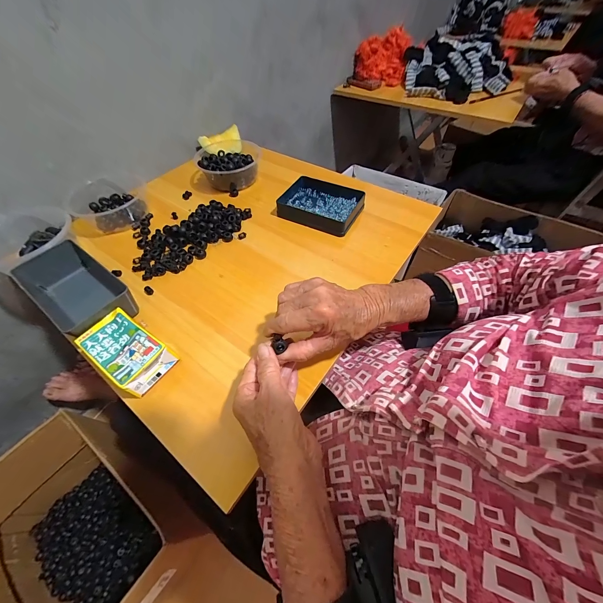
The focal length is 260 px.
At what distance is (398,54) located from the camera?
1.001 metres

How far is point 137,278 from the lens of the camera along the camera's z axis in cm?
44.4

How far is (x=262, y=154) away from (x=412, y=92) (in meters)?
0.633

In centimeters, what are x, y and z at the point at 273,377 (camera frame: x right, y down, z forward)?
(-2.7, 7.3, 25.3)

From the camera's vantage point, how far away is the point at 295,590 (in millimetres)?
177

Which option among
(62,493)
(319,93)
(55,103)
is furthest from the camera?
(319,93)

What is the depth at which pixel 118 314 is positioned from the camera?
1.153ft

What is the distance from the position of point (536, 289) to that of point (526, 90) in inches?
38.62

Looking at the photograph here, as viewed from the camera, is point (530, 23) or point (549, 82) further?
point (530, 23)

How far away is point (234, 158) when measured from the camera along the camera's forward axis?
57.4 cm

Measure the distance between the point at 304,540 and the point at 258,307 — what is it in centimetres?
27.5

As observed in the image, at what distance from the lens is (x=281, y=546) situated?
0.188m

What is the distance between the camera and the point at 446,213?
3.290 ft

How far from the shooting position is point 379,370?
302 mm

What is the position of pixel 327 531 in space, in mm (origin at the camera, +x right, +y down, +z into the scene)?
(20, 177, 203)

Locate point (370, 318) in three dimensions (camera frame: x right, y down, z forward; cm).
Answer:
(7.7, 2.0, 29.7)

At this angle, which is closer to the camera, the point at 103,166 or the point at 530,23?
the point at 103,166

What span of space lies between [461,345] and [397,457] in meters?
0.115

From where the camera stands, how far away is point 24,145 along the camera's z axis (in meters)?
0.447

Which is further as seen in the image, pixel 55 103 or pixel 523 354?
pixel 55 103

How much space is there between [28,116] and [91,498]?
2.718 feet

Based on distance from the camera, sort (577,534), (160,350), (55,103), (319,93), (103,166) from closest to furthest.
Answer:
1. (577,534)
2. (160,350)
3. (55,103)
4. (103,166)
5. (319,93)

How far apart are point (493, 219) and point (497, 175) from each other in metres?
0.148
